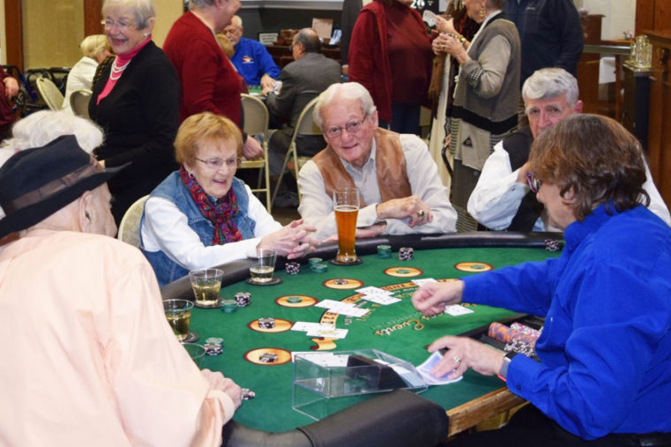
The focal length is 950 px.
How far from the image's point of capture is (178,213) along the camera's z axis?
299cm

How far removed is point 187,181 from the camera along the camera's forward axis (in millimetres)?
3050

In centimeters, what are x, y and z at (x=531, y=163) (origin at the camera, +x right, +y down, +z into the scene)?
(45, -14, 216)

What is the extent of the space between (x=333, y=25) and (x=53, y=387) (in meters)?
9.23

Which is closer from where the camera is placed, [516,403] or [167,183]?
[516,403]

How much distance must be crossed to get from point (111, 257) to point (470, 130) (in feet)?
11.5

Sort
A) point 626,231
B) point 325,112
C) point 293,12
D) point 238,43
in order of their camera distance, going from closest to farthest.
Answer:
1. point 626,231
2. point 325,112
3. point 238,43
4. point 293,12

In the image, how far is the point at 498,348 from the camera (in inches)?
88.0

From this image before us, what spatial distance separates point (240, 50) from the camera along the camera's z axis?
8.01 meters

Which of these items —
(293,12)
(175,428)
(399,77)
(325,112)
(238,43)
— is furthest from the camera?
(293,12)

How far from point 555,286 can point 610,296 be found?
0.51 metres

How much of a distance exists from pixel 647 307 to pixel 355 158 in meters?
1.80

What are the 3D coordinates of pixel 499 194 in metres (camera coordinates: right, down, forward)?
(0.62, -0.11, 3.58)

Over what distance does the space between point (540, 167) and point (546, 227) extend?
60.4 inches

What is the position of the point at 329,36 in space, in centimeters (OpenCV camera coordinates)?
(-6, -201, 1028)

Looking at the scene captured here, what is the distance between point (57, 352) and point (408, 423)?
2.16ft

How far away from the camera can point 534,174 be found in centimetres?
215

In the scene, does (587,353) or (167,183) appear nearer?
(587,353)

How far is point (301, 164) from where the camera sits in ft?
22.1

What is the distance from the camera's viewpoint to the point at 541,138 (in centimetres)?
214

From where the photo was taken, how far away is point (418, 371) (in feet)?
6.65

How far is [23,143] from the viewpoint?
274 centimetres

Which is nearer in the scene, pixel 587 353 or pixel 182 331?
pixel 587 353
